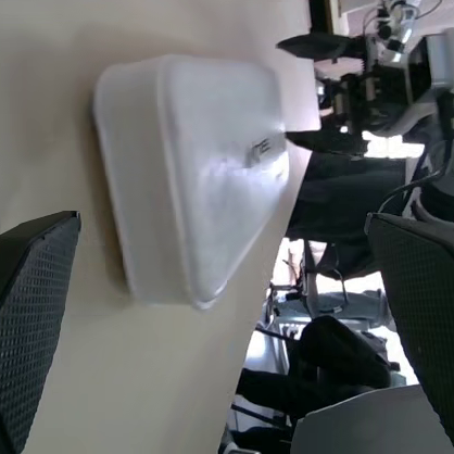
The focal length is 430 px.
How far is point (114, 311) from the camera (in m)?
0.164
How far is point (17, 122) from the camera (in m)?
0.123
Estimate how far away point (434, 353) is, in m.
0.074
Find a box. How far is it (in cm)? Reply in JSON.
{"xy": [192, 181], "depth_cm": 14.0}
